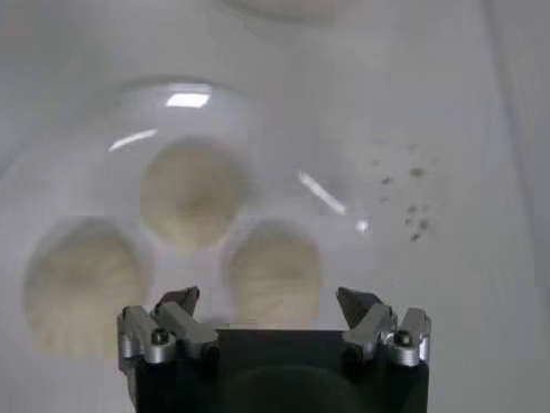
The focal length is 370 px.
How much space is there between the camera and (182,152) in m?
0.307

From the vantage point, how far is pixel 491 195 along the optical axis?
0.420m

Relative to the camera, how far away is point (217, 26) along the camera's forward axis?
34.9 cm

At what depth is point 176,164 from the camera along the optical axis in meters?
0.304

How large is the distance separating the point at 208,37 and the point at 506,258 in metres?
0.381

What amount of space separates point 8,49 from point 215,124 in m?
0.175

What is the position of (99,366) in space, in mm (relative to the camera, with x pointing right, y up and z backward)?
(-128, -116, -259)

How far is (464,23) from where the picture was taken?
1.510ft

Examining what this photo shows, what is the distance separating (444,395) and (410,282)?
10.8cm

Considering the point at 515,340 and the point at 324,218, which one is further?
the point at 515,340

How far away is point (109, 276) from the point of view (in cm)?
27.2

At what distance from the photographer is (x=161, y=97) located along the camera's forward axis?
29.7 centimetres

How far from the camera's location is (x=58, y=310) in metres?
0.255

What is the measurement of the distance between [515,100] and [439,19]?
13.3 centimetres

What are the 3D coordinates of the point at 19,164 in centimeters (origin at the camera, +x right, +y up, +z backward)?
(-18.1, 3.0, -25.1)

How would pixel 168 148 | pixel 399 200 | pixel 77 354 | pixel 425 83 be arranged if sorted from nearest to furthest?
pixel 77 354 < pixel 168 148 < pixel 399 200 < pixel 425 83

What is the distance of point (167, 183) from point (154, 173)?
13 mm

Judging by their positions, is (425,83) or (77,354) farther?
(425,83)

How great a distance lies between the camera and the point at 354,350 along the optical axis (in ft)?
0.507

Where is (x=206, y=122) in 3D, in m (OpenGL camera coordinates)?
(-0.059, 0.071, -0.314)

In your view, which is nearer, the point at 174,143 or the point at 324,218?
the point at 174,143

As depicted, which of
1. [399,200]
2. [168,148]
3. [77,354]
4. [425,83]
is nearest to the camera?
[77,354]

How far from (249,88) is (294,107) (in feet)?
0.153
